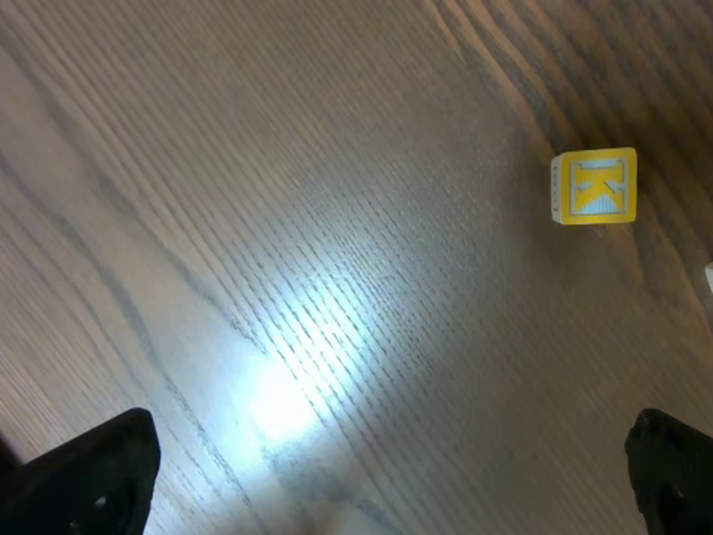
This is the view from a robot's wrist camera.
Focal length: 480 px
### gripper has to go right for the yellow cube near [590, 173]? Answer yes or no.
yes

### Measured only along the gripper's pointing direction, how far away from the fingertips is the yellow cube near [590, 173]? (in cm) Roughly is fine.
Something like 12 centimetres.

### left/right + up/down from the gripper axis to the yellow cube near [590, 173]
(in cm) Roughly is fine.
Go 8 centimetres right and 2 centimetres up.

